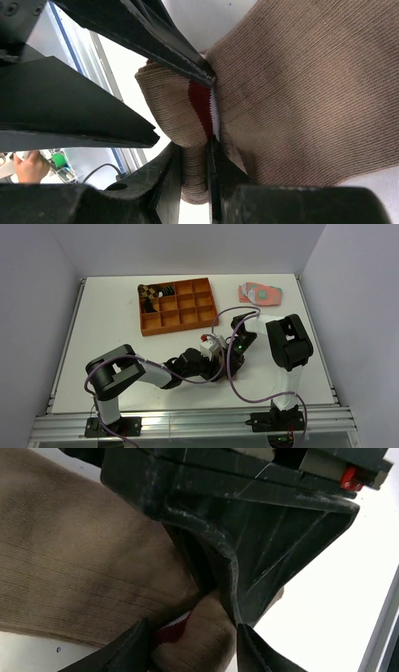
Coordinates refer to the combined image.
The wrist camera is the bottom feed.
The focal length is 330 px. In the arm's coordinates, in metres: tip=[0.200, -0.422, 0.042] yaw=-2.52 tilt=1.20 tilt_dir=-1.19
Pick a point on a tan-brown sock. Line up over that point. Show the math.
Tan-brown sock: pixel (37, 554)
Where the gripper would land: (192, 629)
Offset right in the image ≈ -0.065 m
Offset up in the image ≈ 0.032 m
Image right, in the arm's axes = (cos(yaw), sin(yaw)) = (cos(-2.52), sin(-2.52)) = (-0.813, -0.582)
Image up, in the arm's axes = (-sin(yaw), cos(yaw)) = (0.582, -0.813)
Move = offset right * image right + offset up * image up = -0.065 * (-0.813, -0.582) + 0.032 * (0.582, -0.813) = (0.071, 0.012) m
Target = tip + move = (0.200, -0.422) + (0.071, 0.012) = (0.271, -0.410) m
Length of the move = sqrt(0.071^2 + 0.012^2) = 0.072 m
Lined up already (within 0.02 m)? 0.072 >= 0.02, so no
